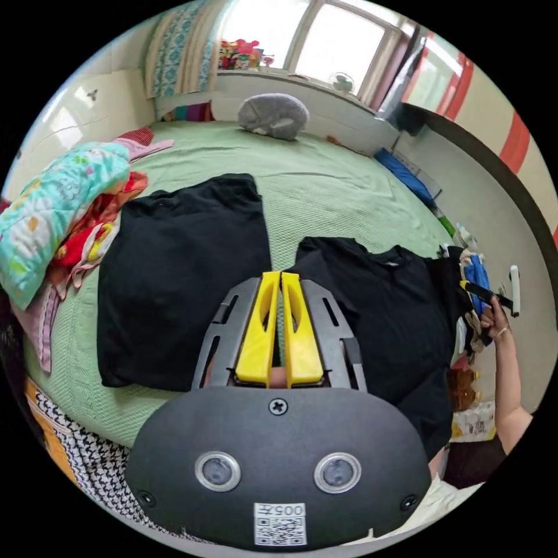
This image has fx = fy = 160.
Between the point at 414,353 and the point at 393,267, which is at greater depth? The point at 393,267
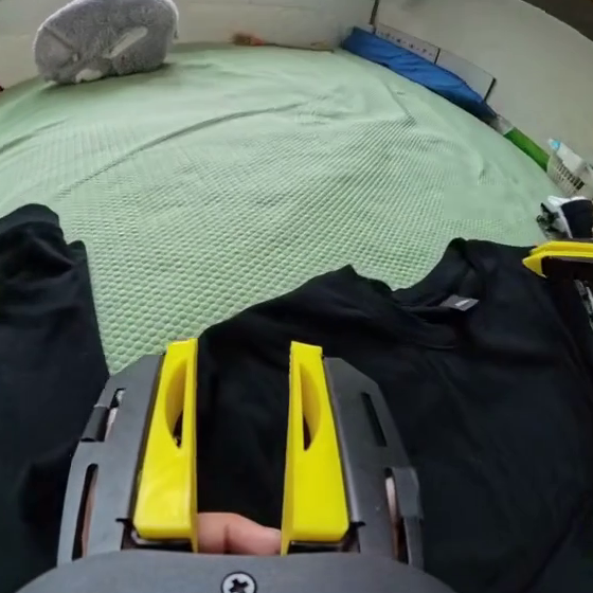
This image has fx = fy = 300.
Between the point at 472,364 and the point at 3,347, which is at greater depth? The point at 472,364
